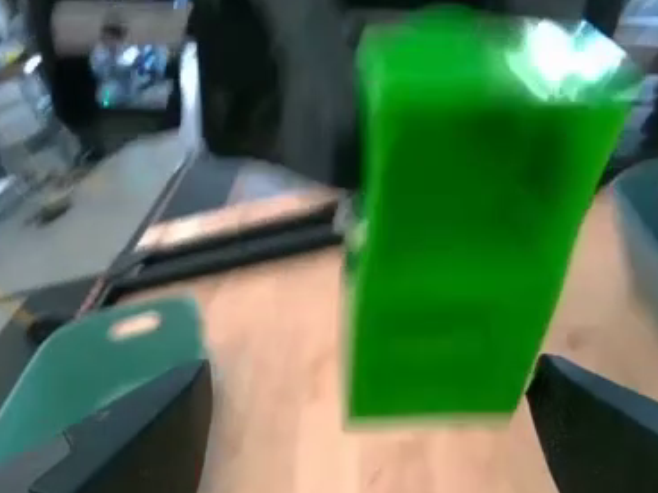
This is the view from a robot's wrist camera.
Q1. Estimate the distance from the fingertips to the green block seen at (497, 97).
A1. Something like 59 mm.

